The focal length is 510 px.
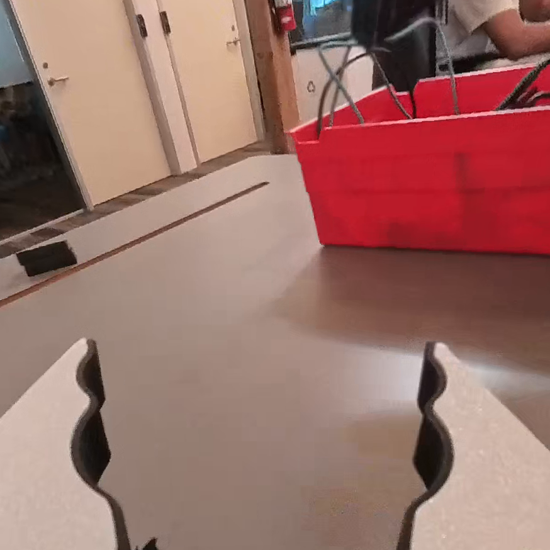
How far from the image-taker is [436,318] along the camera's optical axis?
0.338 m

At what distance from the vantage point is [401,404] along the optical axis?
0.854 feet

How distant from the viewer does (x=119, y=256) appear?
0.590 metres

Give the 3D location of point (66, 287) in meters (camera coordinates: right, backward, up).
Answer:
(-0.216, -0.528, -0.020)

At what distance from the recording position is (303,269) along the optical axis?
45.9cm

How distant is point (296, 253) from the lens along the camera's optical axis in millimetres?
496

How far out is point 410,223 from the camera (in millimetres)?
441

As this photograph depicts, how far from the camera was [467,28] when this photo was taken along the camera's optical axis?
2.000m

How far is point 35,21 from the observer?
156.31 inches

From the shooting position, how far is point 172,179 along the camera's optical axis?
4.804 m
